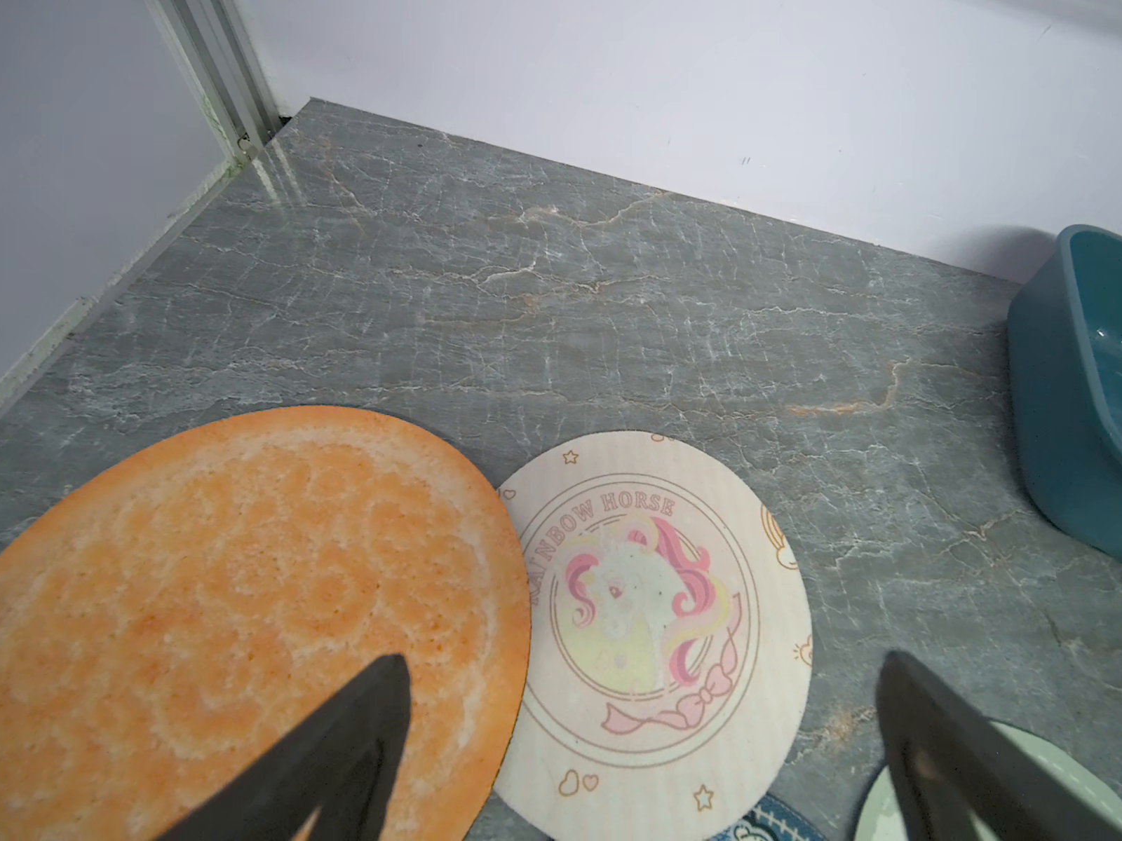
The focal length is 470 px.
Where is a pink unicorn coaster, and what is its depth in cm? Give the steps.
Pixel: (669, 675)
Edge pixels: (532, 635), (810, 639)
Span in pixels = sqrt((810 - 532)^2 + (639 - 635)^2) = 278 px
Real span ≈ 13.7 cm
Distance = focal length * real span / span in pixels = 470 * 13.7 / 278 = 23.2 cm
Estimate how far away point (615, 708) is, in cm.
20.8
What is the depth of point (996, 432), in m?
0.334
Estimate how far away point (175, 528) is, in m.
0.210
